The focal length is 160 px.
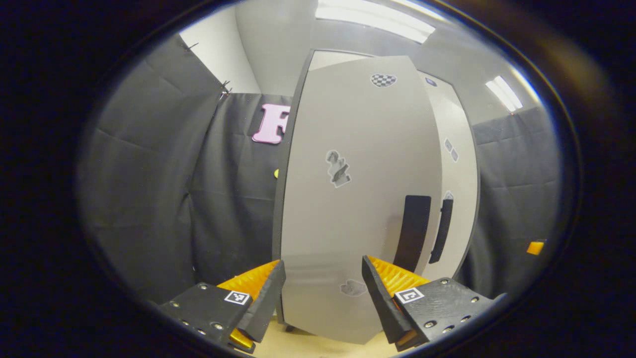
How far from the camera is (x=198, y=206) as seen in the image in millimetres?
731

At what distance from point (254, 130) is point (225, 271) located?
104.9 centimetres

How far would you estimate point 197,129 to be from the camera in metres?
0.713

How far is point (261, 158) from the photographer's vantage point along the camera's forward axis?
0.902m

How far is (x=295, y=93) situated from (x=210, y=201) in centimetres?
81.2

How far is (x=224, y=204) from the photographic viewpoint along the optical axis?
0.794m

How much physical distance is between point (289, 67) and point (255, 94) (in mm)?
1303

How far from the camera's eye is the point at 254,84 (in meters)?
1.881

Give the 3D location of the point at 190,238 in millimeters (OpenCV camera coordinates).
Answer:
(-784, 399, 672)

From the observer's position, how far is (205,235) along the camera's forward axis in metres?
0.720

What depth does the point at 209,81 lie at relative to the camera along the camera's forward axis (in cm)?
67.1

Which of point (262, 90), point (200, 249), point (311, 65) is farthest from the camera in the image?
point (262, 90)

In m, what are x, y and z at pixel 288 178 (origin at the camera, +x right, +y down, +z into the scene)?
(-0.057, -0.005, 0.300)

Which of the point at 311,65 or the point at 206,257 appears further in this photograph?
the point at 206,257

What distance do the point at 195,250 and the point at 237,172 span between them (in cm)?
64.4

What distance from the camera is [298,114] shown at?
12.42 inches

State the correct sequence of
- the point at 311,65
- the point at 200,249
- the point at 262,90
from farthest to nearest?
1. the point at 262,90
2. the point at 200,249
3. the point at 311,65

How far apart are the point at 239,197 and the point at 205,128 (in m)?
0.570

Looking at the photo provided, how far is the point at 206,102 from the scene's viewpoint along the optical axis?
73.0 cm

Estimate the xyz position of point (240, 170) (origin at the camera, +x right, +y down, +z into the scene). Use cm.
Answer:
(-46.3, -6.8, 85.5)

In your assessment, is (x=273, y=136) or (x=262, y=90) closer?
(x=273, y=136)

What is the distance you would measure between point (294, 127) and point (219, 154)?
757 millimetres

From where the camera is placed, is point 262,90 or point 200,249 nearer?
point 200,249
